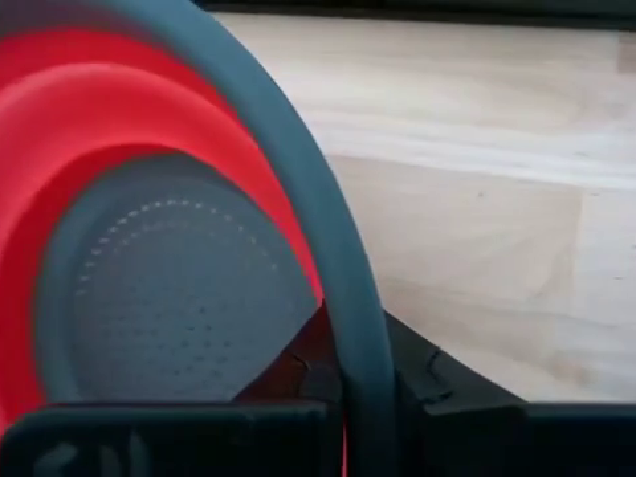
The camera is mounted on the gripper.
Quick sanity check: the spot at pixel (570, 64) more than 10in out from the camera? nope
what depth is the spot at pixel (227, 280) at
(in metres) about 0.151m
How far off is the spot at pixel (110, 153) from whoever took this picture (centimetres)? about 14.8cm
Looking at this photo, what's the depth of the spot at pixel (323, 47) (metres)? about 0.189m
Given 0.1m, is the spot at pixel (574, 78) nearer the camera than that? nope
